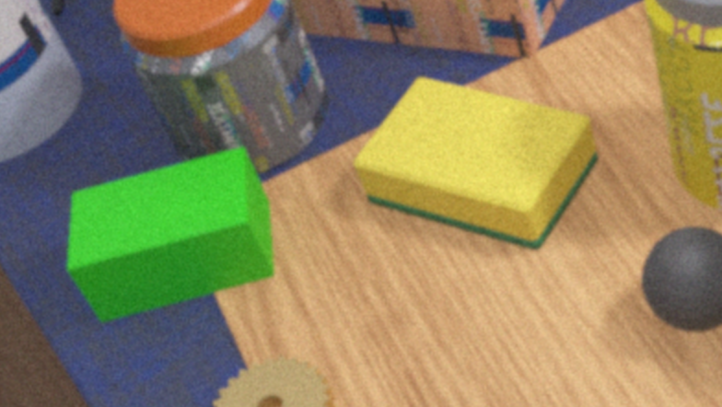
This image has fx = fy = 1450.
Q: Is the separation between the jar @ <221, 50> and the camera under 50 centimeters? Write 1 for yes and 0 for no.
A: 0
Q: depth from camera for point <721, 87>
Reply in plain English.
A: Maybe 55.9 centimeters.
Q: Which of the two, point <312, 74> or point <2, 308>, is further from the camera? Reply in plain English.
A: Looks like point <2, 308>.
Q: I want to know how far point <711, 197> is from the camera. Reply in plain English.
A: 61.1 centimeters from the camera.
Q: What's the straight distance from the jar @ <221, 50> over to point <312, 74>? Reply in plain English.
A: They're about 6.1 centimeters apart.
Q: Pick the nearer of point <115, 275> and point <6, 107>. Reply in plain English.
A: It looks like point <115, 275> is nearer.
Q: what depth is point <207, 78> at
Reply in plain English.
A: Its depth is about 67.2 centimeters.
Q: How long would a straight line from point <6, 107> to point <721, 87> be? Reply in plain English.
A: It comes to 38.4 centimeters.
